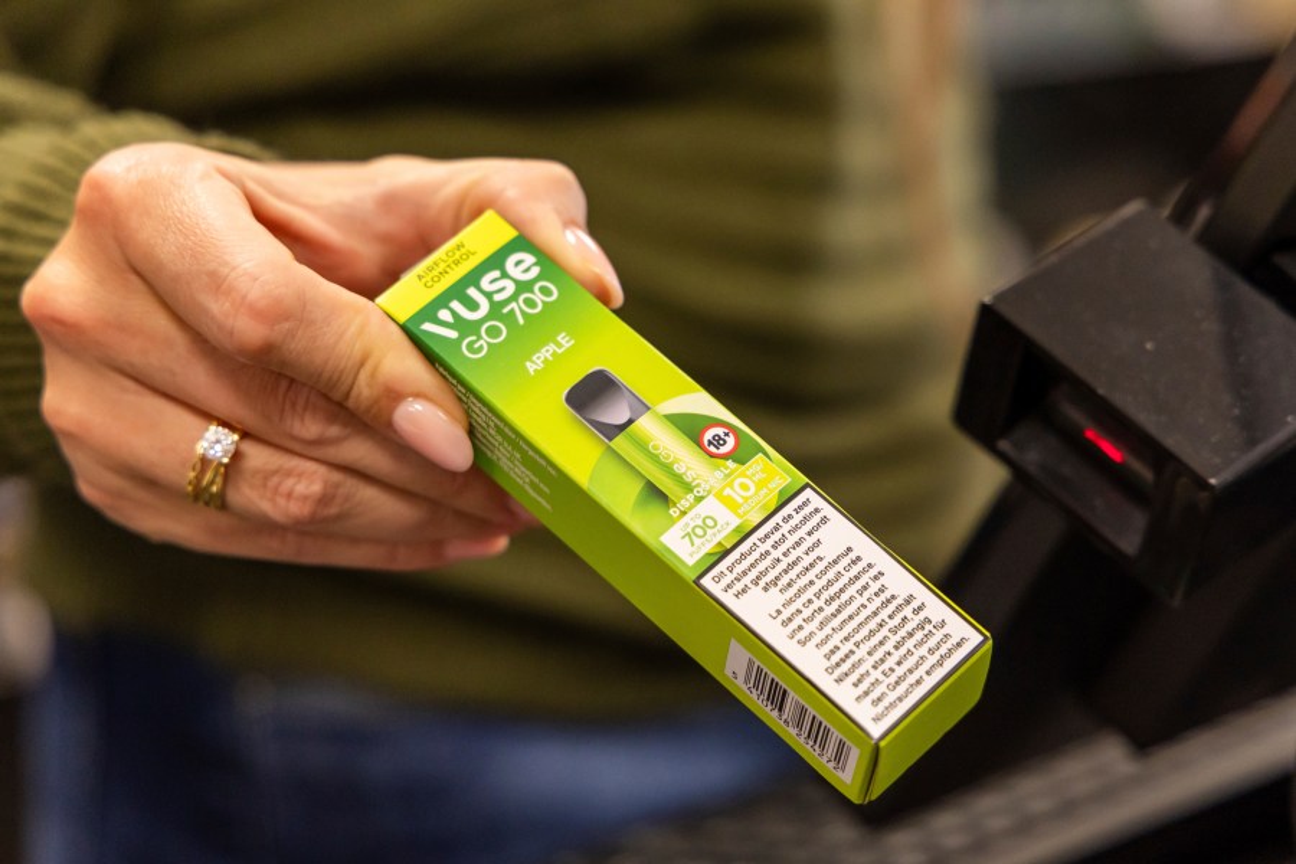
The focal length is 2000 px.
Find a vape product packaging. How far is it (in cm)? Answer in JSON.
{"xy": [693, 514], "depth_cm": 31.4}
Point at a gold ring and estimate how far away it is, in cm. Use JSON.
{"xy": [212, 464], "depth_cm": 35.5}
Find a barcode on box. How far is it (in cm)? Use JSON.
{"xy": [791, 712], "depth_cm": 30.8}
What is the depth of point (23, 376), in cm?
40.4
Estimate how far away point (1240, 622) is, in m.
0.356
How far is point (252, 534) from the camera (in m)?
0.374
